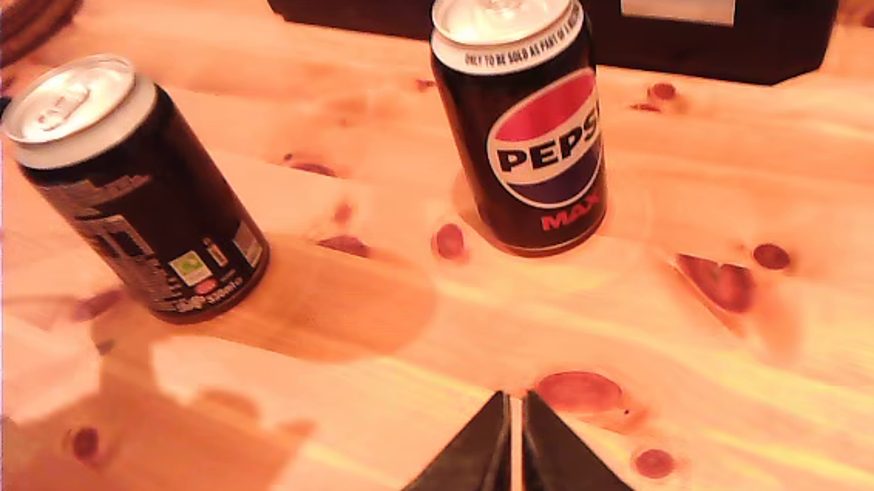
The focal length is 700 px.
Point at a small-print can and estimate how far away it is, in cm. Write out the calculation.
Position in the image: (130, 184)
Opposite edges: (83, 240), (197, 136)
Span in pixels = √((197 − 83)² + (240 − 136)²) = 154 px
Physical span ≈ 6.5 cm
Depth = focal length × physical span ÷ span in pixels = 700 × 6.5 ÷ 154 = 29.5 cm
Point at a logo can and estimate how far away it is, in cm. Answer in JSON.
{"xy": [516, 110], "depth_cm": 26.3}
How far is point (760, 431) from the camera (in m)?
0.256
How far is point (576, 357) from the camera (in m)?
0.291
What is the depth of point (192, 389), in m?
0.318
